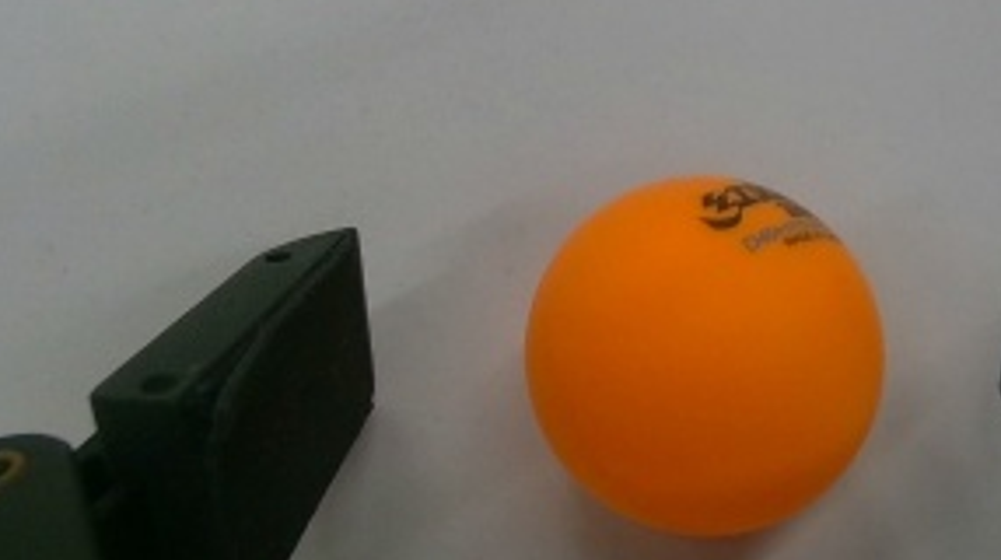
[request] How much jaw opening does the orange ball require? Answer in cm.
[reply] 3.9
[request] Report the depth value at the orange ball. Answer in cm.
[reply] 7.3
